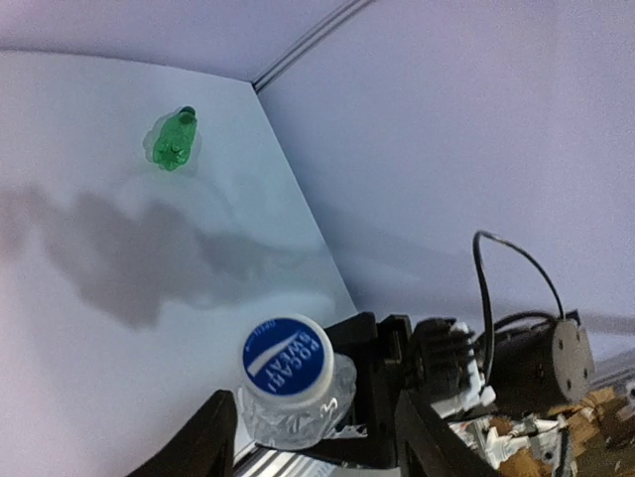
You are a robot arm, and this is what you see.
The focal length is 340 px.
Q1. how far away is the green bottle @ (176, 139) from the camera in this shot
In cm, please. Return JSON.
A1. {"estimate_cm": 48.7}

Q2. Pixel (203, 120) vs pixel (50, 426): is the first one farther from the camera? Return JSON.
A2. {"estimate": true}

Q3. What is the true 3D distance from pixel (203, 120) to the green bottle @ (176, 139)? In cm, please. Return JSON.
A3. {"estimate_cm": 16.4}

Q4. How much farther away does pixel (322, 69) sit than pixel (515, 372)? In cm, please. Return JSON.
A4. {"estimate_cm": 59.1}

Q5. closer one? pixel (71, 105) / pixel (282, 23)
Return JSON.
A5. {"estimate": "pixel (71, 105)"}

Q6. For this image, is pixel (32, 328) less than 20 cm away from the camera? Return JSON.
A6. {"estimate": false}

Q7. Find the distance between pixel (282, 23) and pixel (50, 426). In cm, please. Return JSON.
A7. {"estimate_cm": 83.0}

